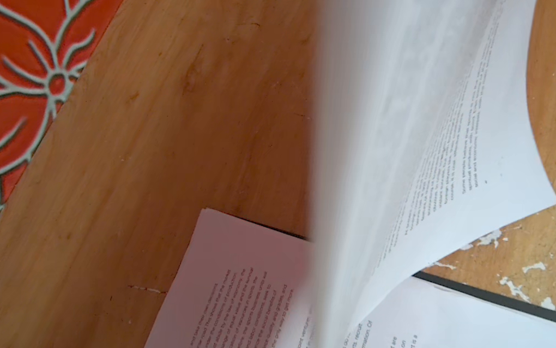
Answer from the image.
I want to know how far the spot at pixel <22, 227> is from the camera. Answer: 40.9 cm
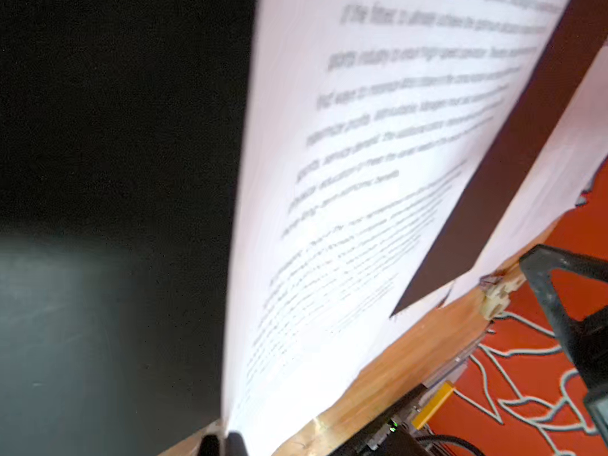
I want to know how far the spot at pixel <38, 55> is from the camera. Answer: 6.2 cm
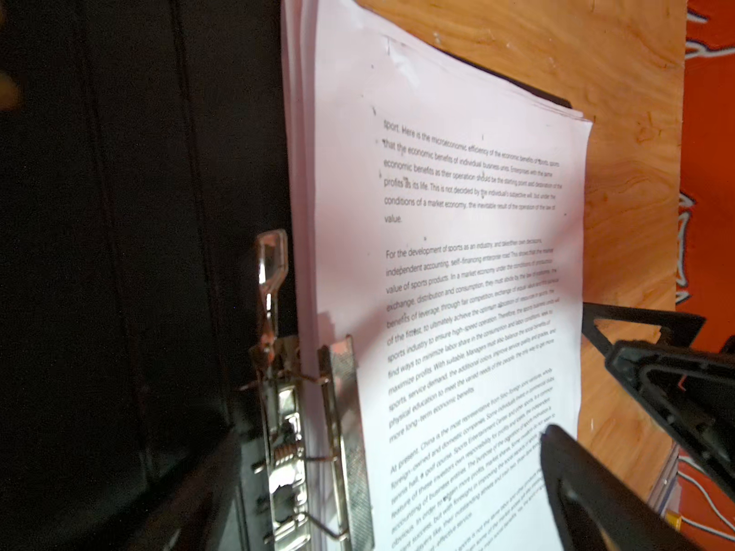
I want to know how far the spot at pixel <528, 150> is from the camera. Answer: 17.3 cm
